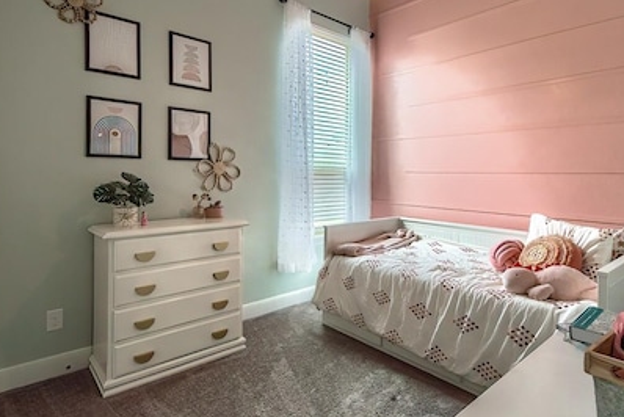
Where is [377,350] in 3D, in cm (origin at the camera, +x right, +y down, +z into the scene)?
(45, 91, 261)

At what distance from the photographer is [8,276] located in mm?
2304

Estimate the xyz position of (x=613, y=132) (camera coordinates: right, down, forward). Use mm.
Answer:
(2030, -510, 2332)

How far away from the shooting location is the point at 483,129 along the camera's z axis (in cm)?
305

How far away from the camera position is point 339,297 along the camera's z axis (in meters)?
2.80

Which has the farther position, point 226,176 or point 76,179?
point 226,176

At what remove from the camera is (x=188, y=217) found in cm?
287

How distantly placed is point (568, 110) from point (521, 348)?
1737 mm

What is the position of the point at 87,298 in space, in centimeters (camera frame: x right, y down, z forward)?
(-132, 52, 254)

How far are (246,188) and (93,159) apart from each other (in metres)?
1.06

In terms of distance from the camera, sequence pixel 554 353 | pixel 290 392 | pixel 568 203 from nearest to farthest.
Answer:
pixel 554 353 < pixel 290 392 < pixel 568 203

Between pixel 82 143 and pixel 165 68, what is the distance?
716 millimetres

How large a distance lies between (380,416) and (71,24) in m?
2.74

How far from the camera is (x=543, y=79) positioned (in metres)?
2.63

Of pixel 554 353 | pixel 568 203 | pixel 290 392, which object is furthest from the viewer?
pixel 568 203

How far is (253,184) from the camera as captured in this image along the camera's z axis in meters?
3.19

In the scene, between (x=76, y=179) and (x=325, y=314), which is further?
(x=325, y=314)

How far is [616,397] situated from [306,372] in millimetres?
1878

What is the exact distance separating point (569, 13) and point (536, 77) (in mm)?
482

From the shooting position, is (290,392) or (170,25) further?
(170,25)

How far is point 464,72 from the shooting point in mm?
3133

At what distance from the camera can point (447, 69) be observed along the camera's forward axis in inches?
128

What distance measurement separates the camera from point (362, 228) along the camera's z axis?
10.8 feet
